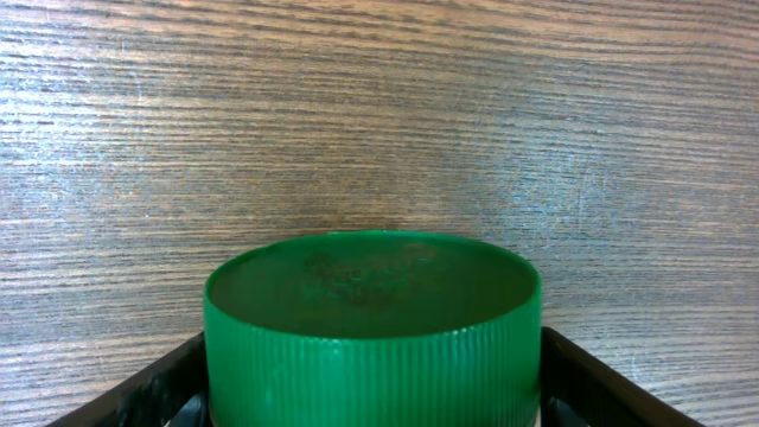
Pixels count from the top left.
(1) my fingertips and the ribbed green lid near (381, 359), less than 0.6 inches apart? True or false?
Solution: False.
